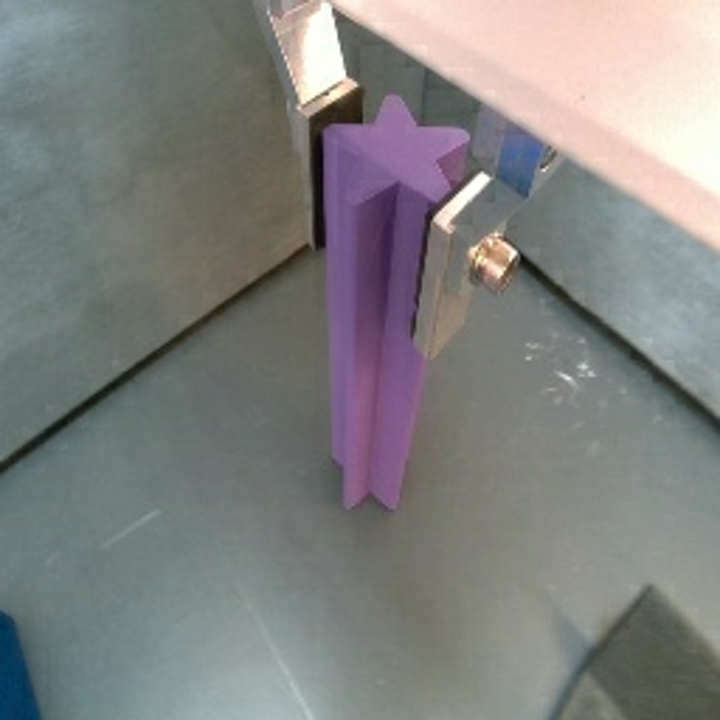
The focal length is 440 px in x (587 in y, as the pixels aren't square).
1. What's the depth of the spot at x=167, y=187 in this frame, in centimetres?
Approximately 27.0 cm.
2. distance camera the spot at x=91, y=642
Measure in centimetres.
20.2 cm.
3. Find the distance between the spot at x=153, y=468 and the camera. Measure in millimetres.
About 244 mm from the camera.
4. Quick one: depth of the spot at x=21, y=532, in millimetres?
That's 225 mm.
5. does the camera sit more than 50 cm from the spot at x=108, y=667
Nope.
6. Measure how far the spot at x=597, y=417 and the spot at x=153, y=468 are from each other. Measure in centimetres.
Around 26.0 cm.
